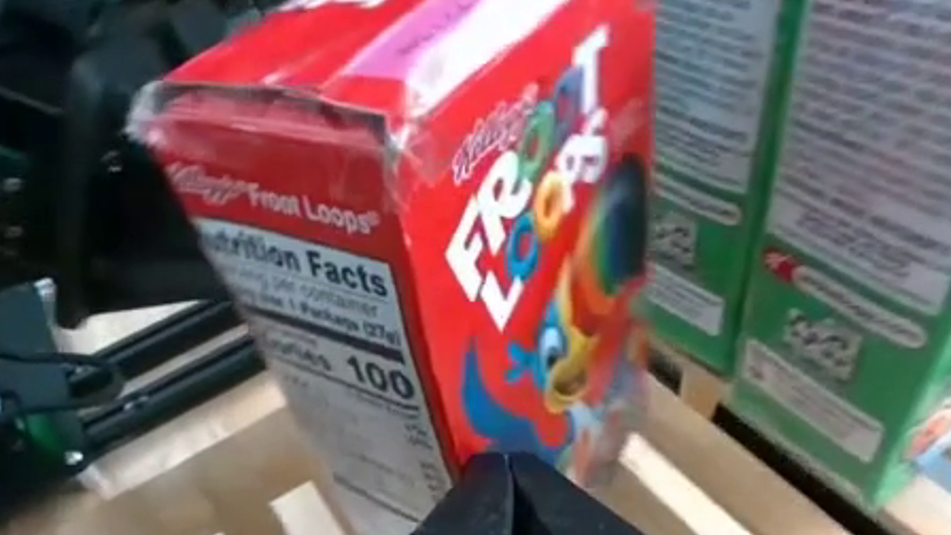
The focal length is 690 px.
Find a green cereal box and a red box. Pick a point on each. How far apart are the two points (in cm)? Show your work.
Green cereal box: pixel (928, 268), depth ≈ 11.6 cm
Red box: pixel (400, 141), depth ≈ 7.0 cm
Gap in the image plane ≈ 8.6 cm
Depth gap = 11.6 − 7.0 = 4.6 cm
Straight-line distance = √(gap in the image plane² + depth gap²) = √(8.6² + 4.6²) = 9.8 cm
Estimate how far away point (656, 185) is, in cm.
16.9
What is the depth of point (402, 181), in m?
0.072
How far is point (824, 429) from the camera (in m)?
0.157
